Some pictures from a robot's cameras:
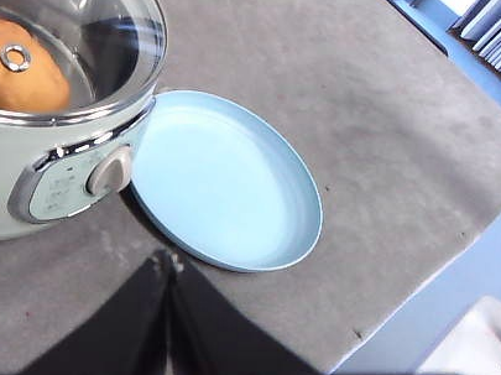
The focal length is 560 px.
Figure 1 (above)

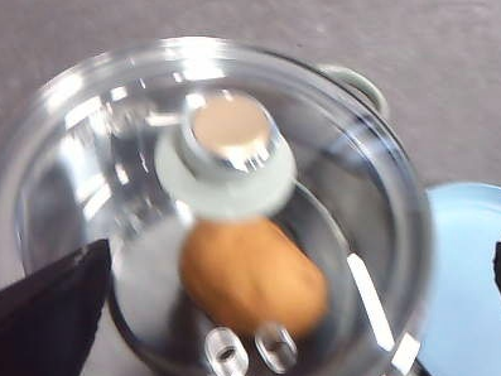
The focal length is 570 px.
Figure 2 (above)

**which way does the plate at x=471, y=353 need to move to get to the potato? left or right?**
Left

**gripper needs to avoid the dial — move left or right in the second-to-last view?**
Right

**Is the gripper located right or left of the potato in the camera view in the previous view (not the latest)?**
Right

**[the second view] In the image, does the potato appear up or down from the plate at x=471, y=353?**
Up

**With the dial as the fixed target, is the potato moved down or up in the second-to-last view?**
Down

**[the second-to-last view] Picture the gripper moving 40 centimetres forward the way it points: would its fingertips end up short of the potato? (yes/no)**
No

